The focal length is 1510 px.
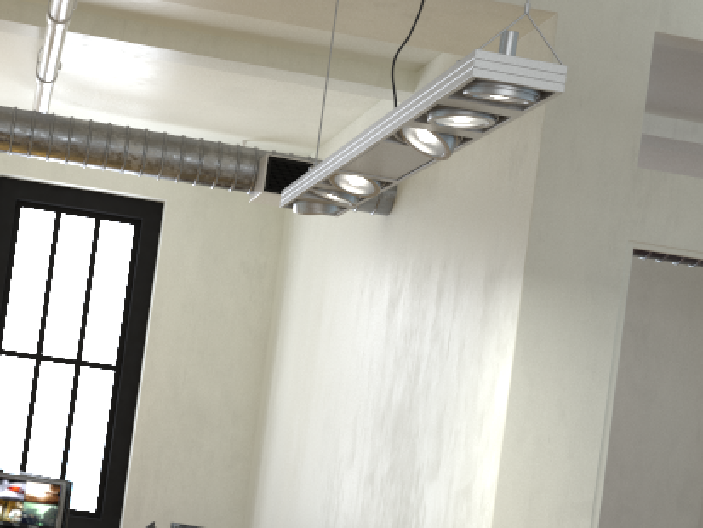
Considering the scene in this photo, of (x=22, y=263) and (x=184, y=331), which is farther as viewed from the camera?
(x=22, y=263)

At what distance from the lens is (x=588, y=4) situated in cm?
819

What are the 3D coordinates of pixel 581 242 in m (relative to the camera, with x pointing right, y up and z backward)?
(1.19, 0.10, -8.06)

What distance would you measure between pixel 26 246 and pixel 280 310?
8.45m

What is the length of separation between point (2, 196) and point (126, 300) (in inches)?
61.0

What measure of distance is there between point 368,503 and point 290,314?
3.86 meters

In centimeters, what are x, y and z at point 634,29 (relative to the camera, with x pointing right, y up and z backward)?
(147, 121, -824)

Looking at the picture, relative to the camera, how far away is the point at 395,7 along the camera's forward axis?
8363 millimetres

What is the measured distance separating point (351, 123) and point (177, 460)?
12.7 feet

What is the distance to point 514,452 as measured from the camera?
7864 millimetres

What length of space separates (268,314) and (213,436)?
1.30 metres

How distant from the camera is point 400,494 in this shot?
9.44 meters

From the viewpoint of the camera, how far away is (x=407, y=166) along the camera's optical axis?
6.22 m

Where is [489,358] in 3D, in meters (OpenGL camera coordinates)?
(0.74, -0.52, -8.26)

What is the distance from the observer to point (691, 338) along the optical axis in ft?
51.6

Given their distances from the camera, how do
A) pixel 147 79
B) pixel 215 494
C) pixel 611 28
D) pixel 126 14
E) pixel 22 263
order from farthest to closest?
pixel 22 263 > pixel 215 494 > pixel 147 79 > pixel 126 14 > pixel 611 28

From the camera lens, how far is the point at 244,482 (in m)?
14.4

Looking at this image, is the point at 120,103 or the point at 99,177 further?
the point at 99,177

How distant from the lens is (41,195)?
47.3 feet

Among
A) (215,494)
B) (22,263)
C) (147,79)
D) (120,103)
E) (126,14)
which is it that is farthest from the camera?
(22,263)

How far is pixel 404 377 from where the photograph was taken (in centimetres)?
980

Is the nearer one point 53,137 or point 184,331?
point 53,137

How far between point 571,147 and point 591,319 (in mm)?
902
